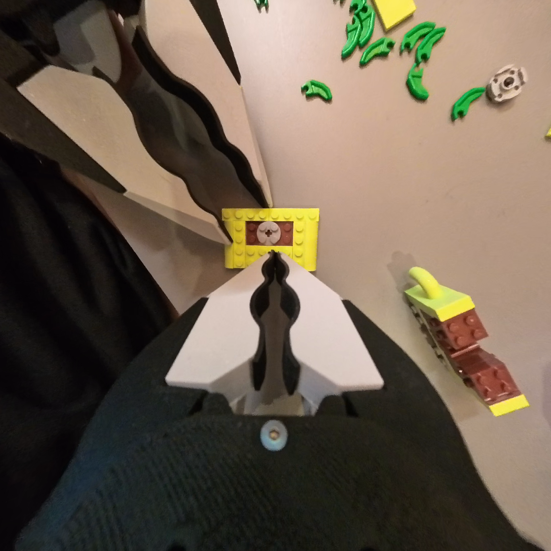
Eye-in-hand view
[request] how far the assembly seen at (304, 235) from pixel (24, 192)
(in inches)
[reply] roughly 7.3 in
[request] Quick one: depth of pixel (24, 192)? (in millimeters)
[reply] roughly 151 mm
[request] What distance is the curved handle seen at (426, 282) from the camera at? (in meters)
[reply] roughly 0.125 m
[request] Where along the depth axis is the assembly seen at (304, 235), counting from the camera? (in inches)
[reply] roughly 6.0 in
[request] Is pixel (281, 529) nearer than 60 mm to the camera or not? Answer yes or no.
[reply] yes
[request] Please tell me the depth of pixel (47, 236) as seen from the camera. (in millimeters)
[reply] roughly 154 mm
